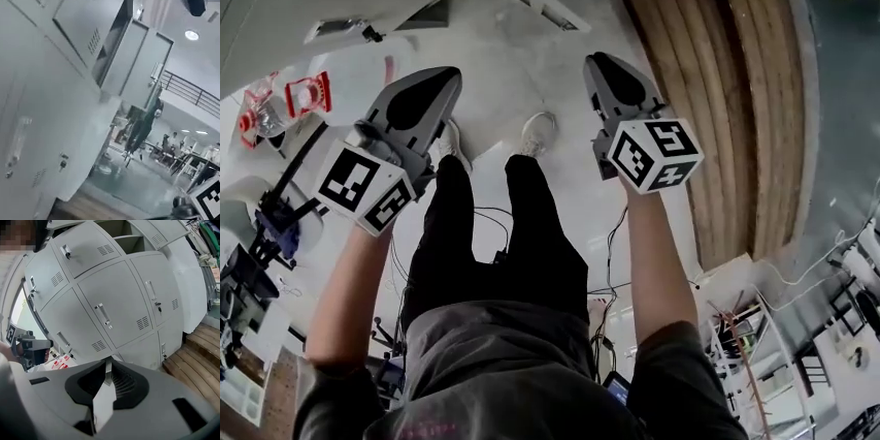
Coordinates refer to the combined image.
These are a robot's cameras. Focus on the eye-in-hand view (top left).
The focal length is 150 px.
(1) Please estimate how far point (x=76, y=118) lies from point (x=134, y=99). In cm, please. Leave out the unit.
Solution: 37.2
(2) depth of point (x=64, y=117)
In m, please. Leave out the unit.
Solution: 0.468
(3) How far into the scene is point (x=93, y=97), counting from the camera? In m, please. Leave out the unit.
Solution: 0.714
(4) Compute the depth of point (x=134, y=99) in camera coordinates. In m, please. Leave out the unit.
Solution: 0.839
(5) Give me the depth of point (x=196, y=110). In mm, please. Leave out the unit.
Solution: 5976
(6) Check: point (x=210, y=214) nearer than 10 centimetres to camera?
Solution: no
